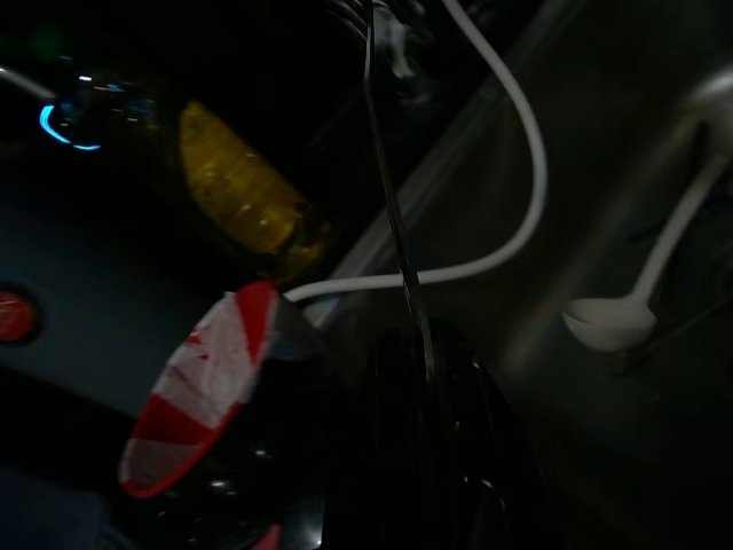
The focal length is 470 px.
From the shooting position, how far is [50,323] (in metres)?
0.298

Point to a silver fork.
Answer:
(389, 195)

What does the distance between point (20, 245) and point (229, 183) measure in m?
0.157

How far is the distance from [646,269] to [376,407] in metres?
0.406

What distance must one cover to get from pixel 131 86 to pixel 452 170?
0.874 ft

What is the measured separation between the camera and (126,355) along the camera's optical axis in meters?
0.322

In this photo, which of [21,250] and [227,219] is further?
[227,219]

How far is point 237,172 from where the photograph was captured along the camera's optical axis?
395 millimetres

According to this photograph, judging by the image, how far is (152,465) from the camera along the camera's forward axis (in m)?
0.238

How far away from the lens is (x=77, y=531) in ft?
1.109

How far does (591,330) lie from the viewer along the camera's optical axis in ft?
1.261

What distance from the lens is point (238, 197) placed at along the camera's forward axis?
15.73 inches

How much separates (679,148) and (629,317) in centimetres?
19.3

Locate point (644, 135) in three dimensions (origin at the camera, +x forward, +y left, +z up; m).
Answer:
(0.461, -0.272, 0.137)

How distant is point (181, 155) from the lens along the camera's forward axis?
0.376 meters

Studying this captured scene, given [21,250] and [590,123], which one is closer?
[21,250]

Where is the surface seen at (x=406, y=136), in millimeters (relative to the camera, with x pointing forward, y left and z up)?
(443, -33, 130)

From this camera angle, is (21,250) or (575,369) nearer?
(21,250)
